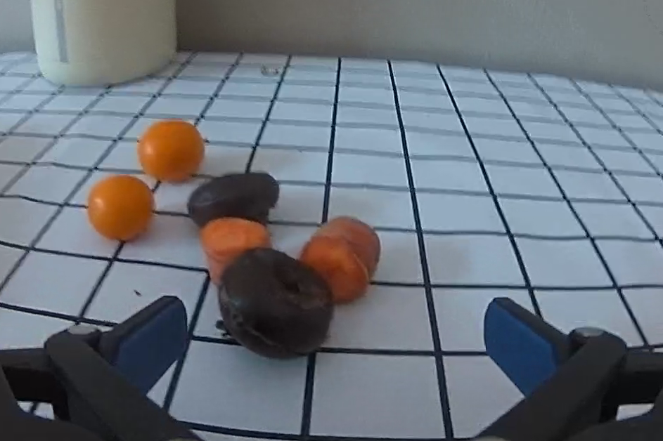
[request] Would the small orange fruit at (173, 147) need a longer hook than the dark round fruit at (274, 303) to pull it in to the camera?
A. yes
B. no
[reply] A
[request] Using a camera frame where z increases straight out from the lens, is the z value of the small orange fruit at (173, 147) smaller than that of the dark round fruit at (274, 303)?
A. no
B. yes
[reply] A
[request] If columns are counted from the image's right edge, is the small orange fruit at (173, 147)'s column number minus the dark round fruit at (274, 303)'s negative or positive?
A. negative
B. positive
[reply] B
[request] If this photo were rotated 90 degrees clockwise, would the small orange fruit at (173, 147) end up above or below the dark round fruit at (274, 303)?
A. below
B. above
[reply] B
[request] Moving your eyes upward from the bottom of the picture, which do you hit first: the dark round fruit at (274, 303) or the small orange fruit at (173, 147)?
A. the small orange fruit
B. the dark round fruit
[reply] B
